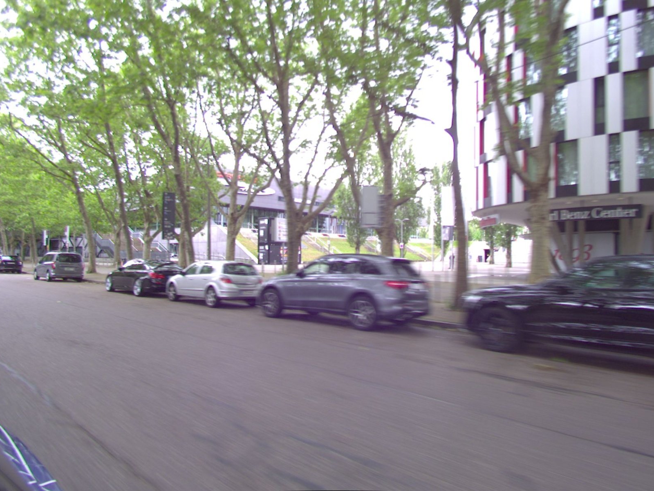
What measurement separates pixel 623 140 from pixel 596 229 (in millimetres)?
12078

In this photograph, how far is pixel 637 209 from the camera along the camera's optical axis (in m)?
20.5

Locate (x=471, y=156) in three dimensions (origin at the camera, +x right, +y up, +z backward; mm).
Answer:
(11341, 6775, -31855)

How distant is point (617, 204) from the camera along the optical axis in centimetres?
2277

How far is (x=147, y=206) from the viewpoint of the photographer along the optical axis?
41.3m

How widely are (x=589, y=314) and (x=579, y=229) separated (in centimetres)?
2545

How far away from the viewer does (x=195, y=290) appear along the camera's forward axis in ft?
43.2

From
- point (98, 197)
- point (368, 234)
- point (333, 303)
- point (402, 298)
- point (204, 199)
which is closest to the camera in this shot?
point (402, 298)

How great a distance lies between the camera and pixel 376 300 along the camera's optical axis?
8.52 meters

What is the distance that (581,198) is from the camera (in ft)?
71.3

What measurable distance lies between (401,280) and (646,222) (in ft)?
74.1

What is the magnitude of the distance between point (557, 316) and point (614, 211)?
19.1 meters

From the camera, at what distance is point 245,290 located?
40.8 ft

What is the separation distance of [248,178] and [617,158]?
31.1m

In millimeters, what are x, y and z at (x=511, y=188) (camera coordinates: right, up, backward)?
(11589, 3478, -25304)

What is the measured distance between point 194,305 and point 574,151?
21.2m

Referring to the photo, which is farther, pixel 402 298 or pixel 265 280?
pixel 265 280

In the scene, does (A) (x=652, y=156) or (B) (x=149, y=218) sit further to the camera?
(B) (x=149, y=218)

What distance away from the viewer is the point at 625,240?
25.6 m

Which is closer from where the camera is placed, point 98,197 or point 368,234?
point 98,197

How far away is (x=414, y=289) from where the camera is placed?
27.8 feet

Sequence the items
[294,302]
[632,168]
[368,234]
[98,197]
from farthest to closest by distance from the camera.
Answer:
[368,234] → [98,197] → [632,168] → [294,302]

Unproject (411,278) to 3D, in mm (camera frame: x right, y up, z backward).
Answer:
(1789, -677, -8626)
